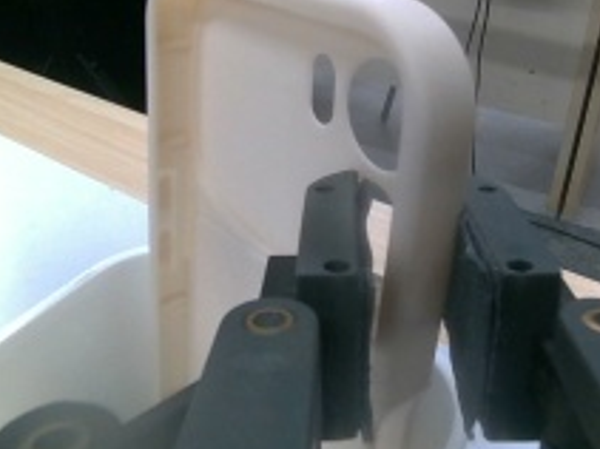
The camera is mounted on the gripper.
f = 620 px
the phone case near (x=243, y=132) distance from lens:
125 mm
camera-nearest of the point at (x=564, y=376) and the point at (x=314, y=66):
the point at (x=564, y=376)
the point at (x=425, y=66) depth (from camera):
81 mm
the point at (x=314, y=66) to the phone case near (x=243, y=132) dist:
29 mm
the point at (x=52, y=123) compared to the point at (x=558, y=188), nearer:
the point at (x=52, y=123)
